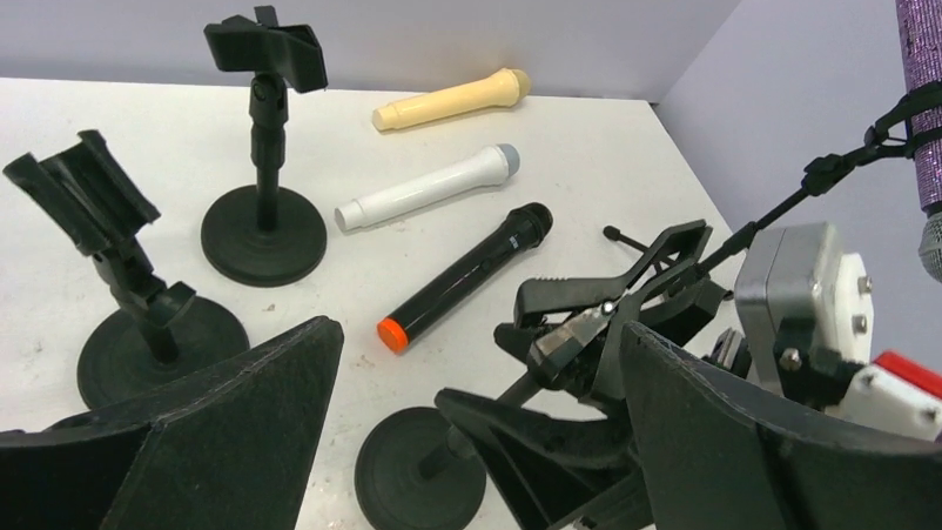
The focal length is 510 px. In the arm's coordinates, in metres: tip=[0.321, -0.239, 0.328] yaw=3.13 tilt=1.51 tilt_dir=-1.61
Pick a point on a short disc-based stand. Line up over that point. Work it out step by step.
Short disc-based stand: pixel (192, 336)
Where the gripper would land: (333, 512)
Offset right in the image ~ -0.133 m
Offset up in the image ~ 0.114 m
Image right, in the arm's axes = (cos(yaw), sin(yaw)) = (cos(3.13), sin(3.13)) = (-1.000, 0.012)
Image up, in the arm's axes = (-sin(yaw), cos(yaw)) = (-0.012, -1.000)
Move = offset right * image right + offset up * image up = -0.133 * (-1.000, 0.012) + 0.114 * (-0.012, -1.000) = (0.132, -0.116) m
New position = tip + move = (0.321, -0.239) + (0.132, -0.116) = (0.453, -0.355) m
Distance to move = sqrt(0.132**2 + (-0.116)**2) = 0.176 m
Already lined up (within 0.02 m)? 0.176 >= 0.02, so no
